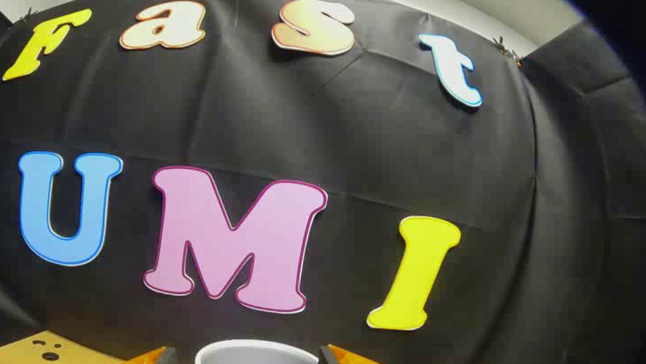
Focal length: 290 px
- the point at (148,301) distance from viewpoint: 48.1 cm
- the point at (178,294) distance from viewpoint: 49.2 cm
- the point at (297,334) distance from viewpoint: 53.6 cm
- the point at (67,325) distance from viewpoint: 43.3 cm
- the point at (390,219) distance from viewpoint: 57.7 cm
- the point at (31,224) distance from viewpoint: 41.2 cm
